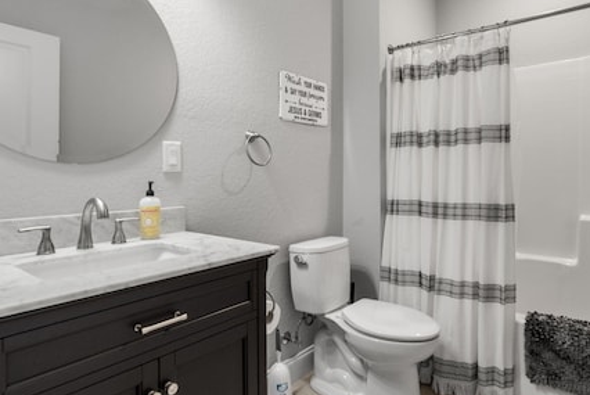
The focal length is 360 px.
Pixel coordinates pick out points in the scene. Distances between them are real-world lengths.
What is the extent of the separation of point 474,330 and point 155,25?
6.41 feet

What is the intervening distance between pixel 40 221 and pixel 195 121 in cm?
62

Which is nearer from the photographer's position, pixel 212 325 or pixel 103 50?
pixel 212 325

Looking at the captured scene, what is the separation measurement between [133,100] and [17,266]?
0.63 metres

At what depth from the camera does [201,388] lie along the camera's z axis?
1022mm

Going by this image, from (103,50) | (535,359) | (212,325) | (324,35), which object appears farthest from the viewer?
(324,35)

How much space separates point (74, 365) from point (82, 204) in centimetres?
61

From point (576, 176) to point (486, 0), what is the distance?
1382mm

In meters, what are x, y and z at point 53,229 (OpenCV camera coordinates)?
(-0.72, 0.09, 1.19)

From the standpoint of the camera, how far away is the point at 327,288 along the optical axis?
184 centimetres

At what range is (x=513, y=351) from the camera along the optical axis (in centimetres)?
169

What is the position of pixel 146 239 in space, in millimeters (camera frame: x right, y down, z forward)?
(-505, 138, 1334)

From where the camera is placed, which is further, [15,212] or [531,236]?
[531,236]

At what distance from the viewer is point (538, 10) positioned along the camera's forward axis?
2.18 metres

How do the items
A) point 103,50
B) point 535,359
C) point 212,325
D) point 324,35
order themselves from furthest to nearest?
point 324,35 → point 535,359 → point 103,50 → point 212,325

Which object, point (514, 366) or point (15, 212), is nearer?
point (15, 212)

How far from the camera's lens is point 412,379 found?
161cm

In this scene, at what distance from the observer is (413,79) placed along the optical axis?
1.92 meters

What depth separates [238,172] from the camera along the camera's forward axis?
1.69 metres

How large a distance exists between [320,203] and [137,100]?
3.60ft

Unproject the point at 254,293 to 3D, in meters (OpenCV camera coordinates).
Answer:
(-0.11, 0.28, 1.13)

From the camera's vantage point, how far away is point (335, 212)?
220 centimetres

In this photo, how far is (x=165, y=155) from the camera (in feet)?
4.70
